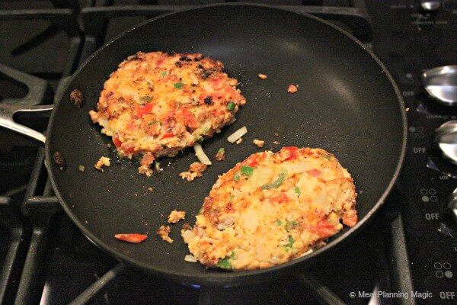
Operator: How big is the salmon patty at (273, 210) along its longest side?
Robot: 12.3 centimeters
Operator: Ignore everything else; how wide is the food crumb in pan at (132, 237)?
Robot: 0.7 centimeters
Operator: What's the physical length of the food crumb in pan at (132, 237)?
Robot: 2.3 centimeters
Operator: teleop here, will the salmon patty at (273, 210) fit between the pads at 3 centimeters open?
Robot: no
Operator: What's the range from the camera to the salmon patty at (273, 210)?
Robot: 52.0 centimeters
